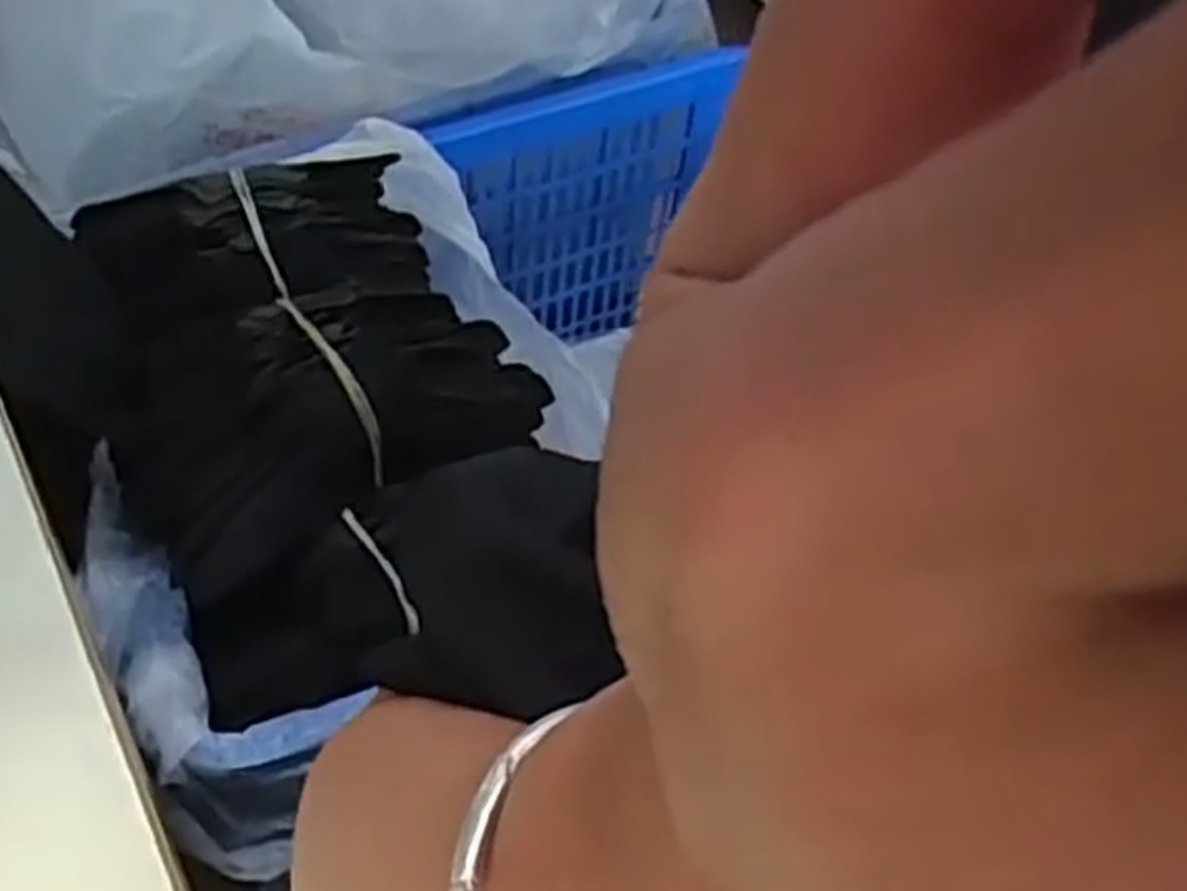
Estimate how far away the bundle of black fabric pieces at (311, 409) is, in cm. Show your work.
Endpoints: (136, 521), (503, 335)
Physical span ≈ 23.0 cm
Apparent span = √((503 - 136)² + (521 - 335)²) = 411 px
Focal length ≈ 1180 px
Distance = focal length × physical span / apparent span = 1180 × 23.0 / 411 = 66.0 cm
